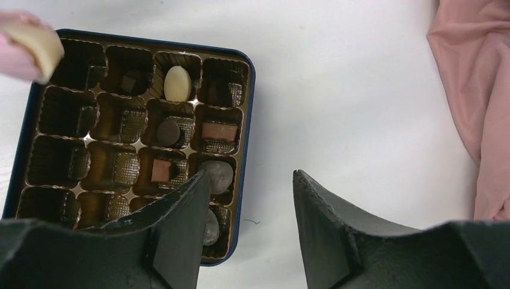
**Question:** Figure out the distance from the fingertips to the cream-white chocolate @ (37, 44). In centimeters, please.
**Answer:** about 12.9 centimetres

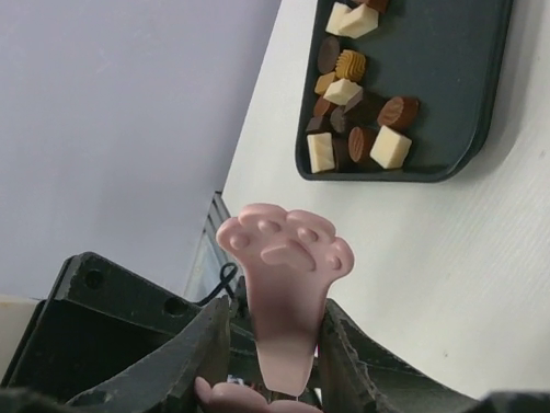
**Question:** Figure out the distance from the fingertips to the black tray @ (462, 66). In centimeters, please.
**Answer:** about 26.5 centimetres

